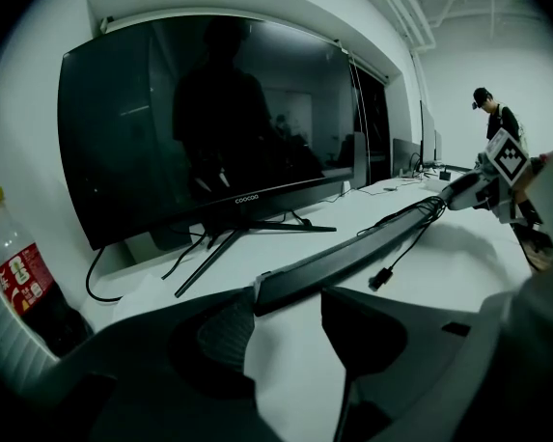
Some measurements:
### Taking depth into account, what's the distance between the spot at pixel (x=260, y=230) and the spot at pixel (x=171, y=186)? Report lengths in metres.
0.228 m

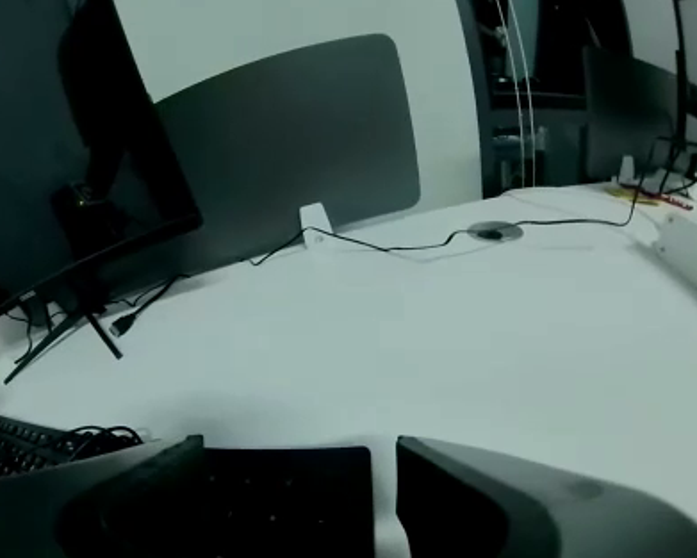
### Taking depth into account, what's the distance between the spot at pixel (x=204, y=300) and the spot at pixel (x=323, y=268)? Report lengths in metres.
0.159 m

